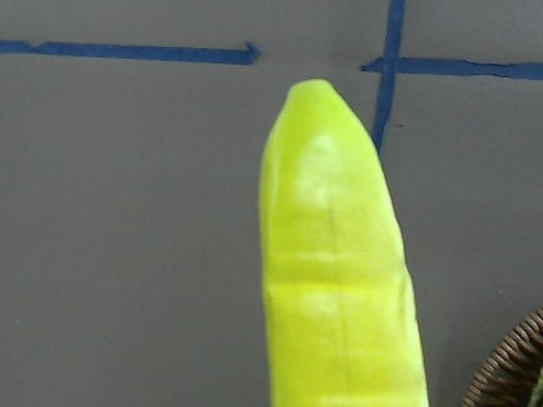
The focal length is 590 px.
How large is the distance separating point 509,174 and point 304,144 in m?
0.23

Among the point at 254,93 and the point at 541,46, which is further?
the point at 254,93

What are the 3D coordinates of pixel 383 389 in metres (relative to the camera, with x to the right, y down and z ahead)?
(0.022, 0.037, 0.116)

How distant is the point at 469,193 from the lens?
0.33 metres

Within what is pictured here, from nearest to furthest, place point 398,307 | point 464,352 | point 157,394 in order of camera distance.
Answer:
1. point 398,307
2. point 464,352
3. point 157,394

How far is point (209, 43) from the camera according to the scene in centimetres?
38.9

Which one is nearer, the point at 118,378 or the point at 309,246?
the point at 309,246

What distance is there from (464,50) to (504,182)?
8.2 cm

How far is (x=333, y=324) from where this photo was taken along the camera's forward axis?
0.12 metres

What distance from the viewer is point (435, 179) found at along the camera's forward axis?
337 mm

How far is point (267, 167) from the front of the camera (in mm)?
138

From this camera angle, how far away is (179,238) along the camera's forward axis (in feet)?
1.25

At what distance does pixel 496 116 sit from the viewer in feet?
1.09

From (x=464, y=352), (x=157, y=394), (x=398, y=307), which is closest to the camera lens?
(x=398, y=307)

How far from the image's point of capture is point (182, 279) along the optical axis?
0.38 metres

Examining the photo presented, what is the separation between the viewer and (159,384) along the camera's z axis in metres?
0.37

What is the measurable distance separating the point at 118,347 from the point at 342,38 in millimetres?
243

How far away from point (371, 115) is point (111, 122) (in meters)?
0.18

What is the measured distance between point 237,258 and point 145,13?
18.0 centimetres

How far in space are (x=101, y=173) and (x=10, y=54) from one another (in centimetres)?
11.9

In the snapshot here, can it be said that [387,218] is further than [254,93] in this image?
No

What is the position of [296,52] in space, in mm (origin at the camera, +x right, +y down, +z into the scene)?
(16, -95, 371)

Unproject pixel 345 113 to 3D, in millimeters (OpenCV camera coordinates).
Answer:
(18, -21, 140)
